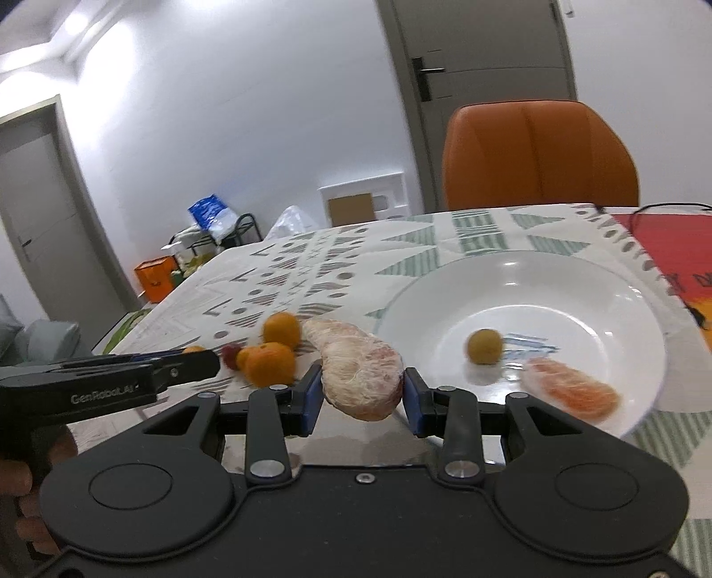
The segment joining the small yellow fruit located at (x=484, y=346) and the peeled pomelo segment located at (x=359, y=367) has a length of 12.1cm.
Of the surface at (x=487, y=301) and the small yellow fruit located at (x=484, y=346), the one farther from the camera is the surface at (x=487, y=301).
The front-to-back separation from the peeled orange-pink segment located at (x=572, y=389) back to the surface at (x=378, y=42) is 110.4cm.
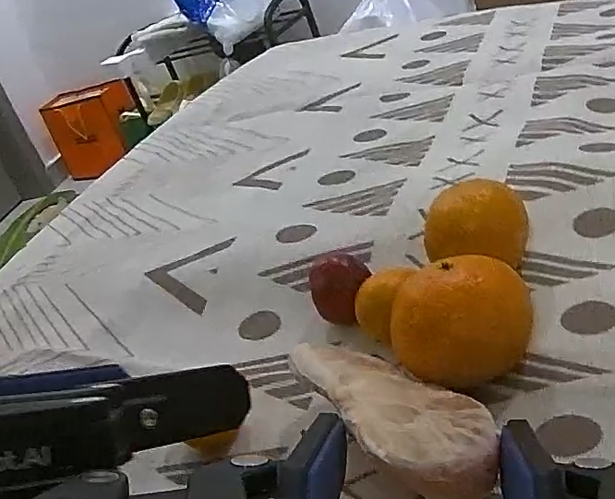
The segment joining the surface at (x=202, y=77) and the patterned tablecloth located at (x=500, y=100) has a length of 187.5cm.
Of the patterned tablecloth located at (x=500, y=100) and the surface at (x=276, y=7), the one farther from the camera is the surface at (x=276, y=7).
The front-to-back separation from the surface at (x=295, y=382) back to the surface at (x=486, y=41) is 19.0cm.
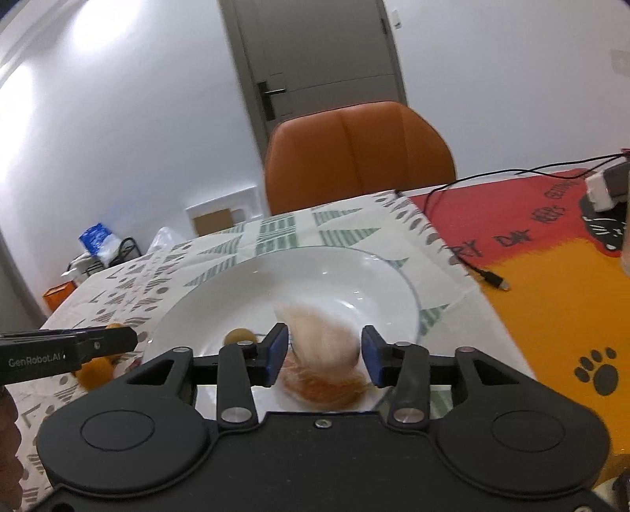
The segment joining the pale pomelo segment located at (x=319, y=337) and the surface at (x=164, y=92) has a length of 181.1cm.
Of the pale pomelo segment located at (x=319, y=337) and the surface at (x=264, y=206), the one farther from the camera is the surface at (x=264, y=206).
The front-to-back separation from the surface at (x=507, y=435) back to the surface at (x=203, y=110) is 136.3cm.
